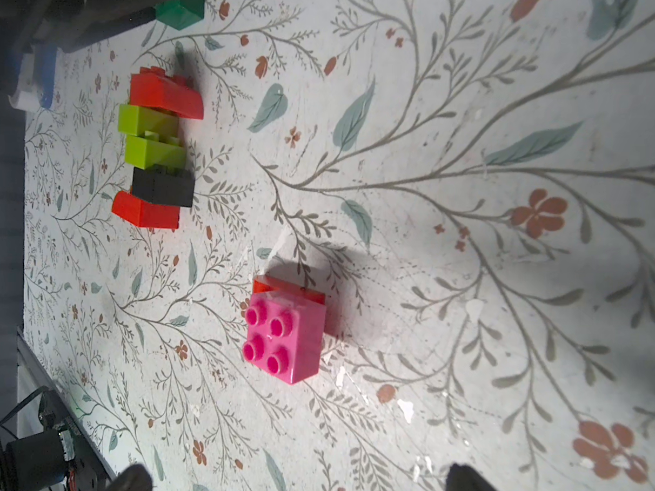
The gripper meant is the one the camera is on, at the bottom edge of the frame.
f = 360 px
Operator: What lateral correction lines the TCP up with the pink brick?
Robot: 0.9 cm to the left
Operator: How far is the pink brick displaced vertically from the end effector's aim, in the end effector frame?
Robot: 0.5 cm up
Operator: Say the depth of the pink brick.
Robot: 15.5 cm
